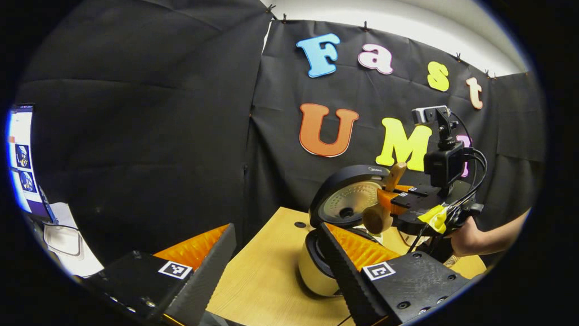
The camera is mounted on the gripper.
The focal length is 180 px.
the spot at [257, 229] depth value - 108.2 cm.
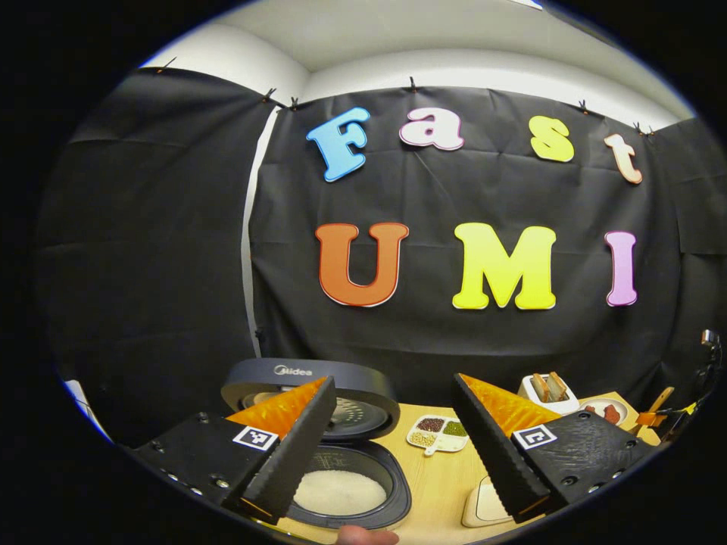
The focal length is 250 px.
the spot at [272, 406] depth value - 10.1 cm.
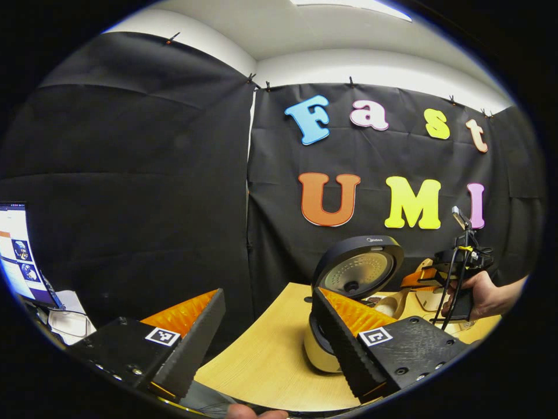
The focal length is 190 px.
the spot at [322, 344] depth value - 27.3 cm.
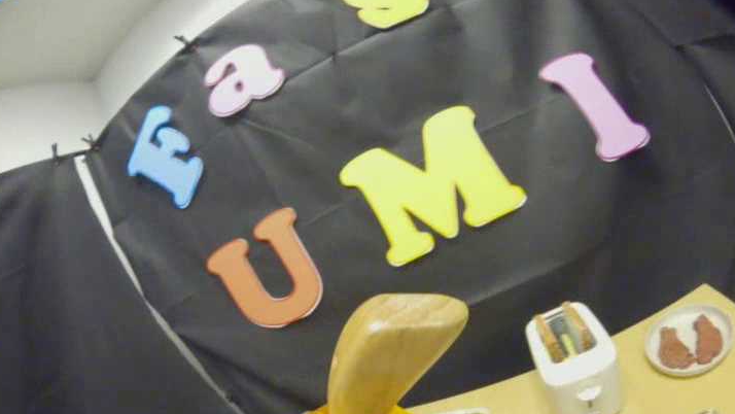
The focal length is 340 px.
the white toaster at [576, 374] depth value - 35.2 cm.
